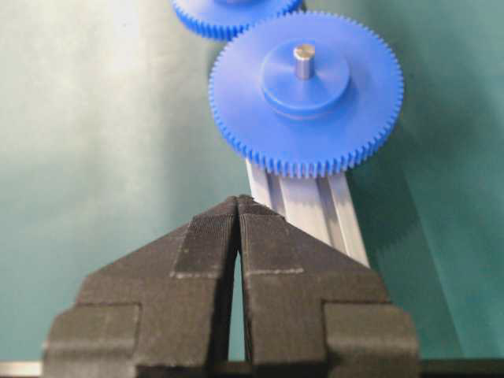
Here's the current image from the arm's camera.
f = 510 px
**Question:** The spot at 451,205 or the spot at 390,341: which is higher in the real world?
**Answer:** The spot at 390,341.

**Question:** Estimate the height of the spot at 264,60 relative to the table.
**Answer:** 6.2 centimeters.

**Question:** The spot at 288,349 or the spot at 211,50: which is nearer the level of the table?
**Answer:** The spot at 211,50.

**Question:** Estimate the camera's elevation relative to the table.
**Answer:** 31.0 centimeters.

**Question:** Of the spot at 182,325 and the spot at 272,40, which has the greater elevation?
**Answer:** The spot at 182,325.

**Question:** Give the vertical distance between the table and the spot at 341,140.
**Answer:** 5.2 centimeters.

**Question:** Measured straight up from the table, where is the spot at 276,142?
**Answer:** 5.2 centimeters.

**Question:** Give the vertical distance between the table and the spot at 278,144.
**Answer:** 5.2 centimeters.

